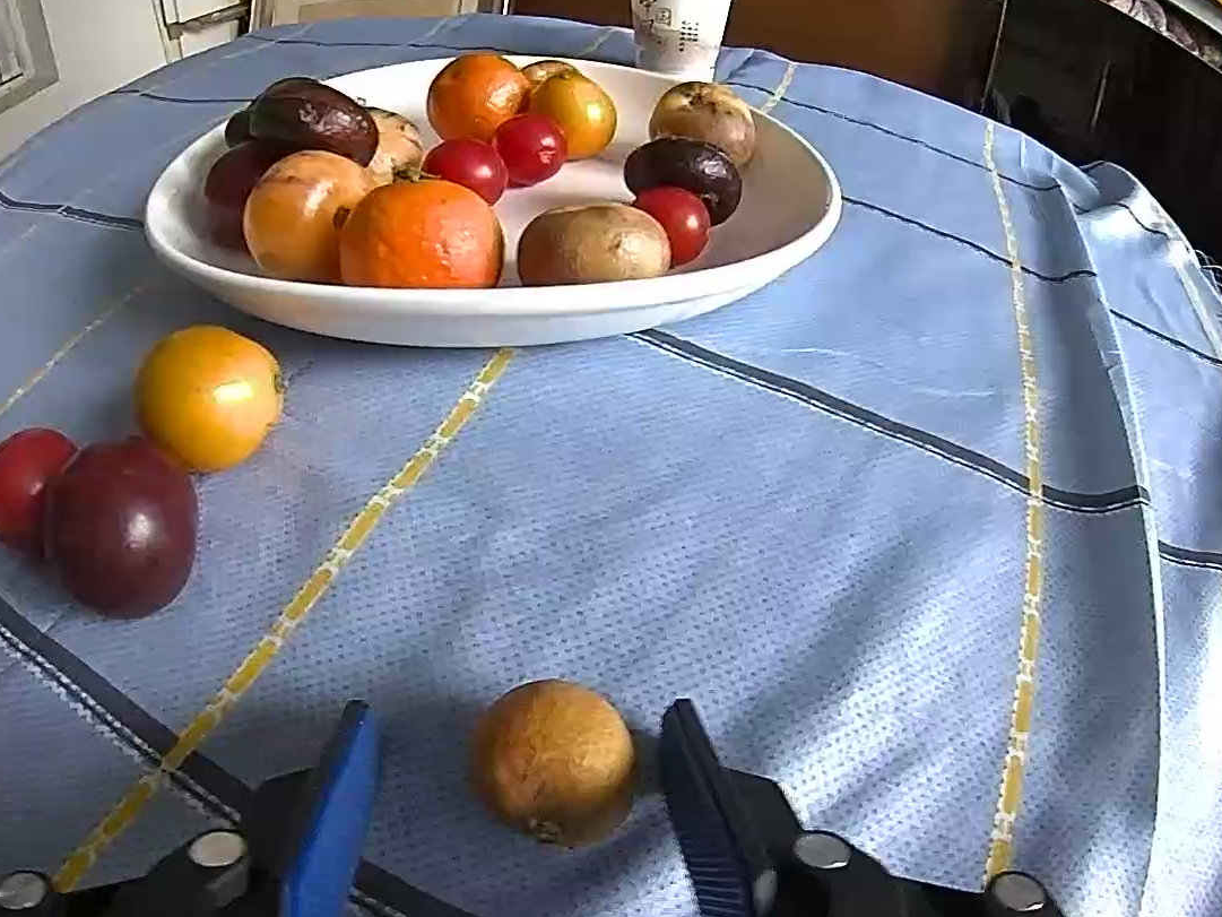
Between the small brown fruit at (x=552, y=760) and the small red tomato at (x=18, y=481), how far is it?
5.6 inches
The small brown fruit at (x=552, y=760) width?
1.1 inches
Please give distance of the dark red plum at (x=122, y=524) from the yellow-orange fruit at (x=207, y=396).
1.5 inches
What distance is the small brown fruit at (x=552, y=760) from the camera at?
4.1 inches
